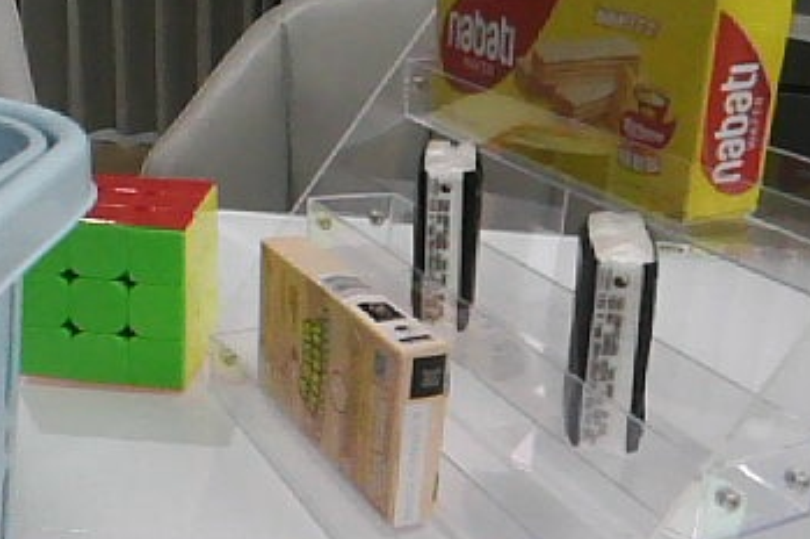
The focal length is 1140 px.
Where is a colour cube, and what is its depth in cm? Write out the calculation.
Location: (119, 277)
Edge pixels: (120, 177), (120, 384)
Span in pixels = 384 − 177 = 207 px
Physical span ≈ 11.4 cm
Depth = focal length × physical span ÷ span in pixels = 1140 × 11.4 ÷ 207 = 62.8 cm
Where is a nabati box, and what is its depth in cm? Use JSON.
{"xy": [616, 42], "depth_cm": 45.4}
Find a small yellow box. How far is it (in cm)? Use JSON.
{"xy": [351, 368], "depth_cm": 50.0}
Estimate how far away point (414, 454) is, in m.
0.478
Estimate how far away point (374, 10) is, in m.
1.093
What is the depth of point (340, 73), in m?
1.094
